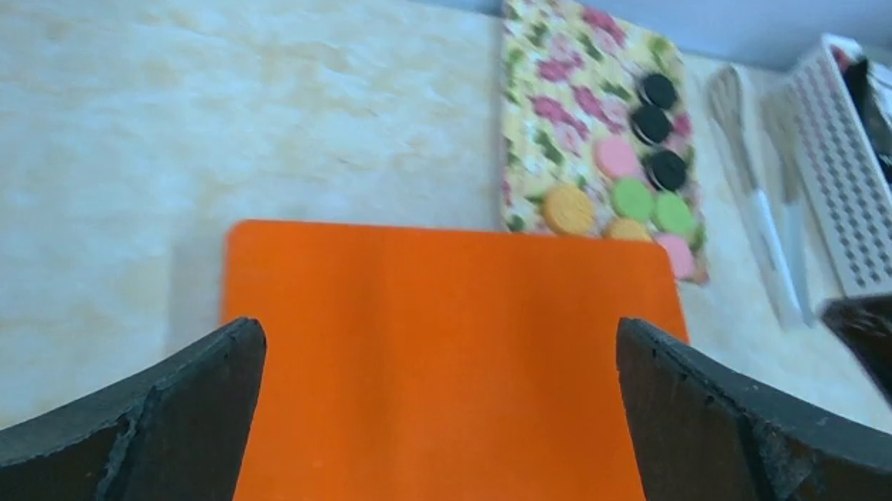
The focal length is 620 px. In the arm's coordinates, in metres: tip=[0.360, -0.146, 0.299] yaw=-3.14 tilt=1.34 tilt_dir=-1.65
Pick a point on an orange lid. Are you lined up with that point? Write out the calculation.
Orange lid: at (437, 383)
Spot straight below the gripper: (297, 454)
Offset right in the picture ≈ 0.076 m
Offset up in the picture ≈ 0.044 m
Picture right, in the arm's axes = (cos(yaw), sin(yaw)) = (cos(-3.14), sin(-3.14)) = (-1.000, -0.002)
Picture up, in the arm's axes = (-sin(yaw), cos(yaw)) = (0.002, -1.000)
Move = offset right · picture right + offset up · picture up = 0.076 · (-1.000, -0.002) + 0.044 · (0.002, -1.000) = (-0.076, -0.044) m
New position = tip + move = (0.360, -0.146) + (-0.076, -0.044) = (0.284, -0.190) m
Length of the move = √((-0.076)² + (-0.044)²) = 0.088 m
Lined up (within 0.02 m)? 0.088 ≥ 0.02, so no
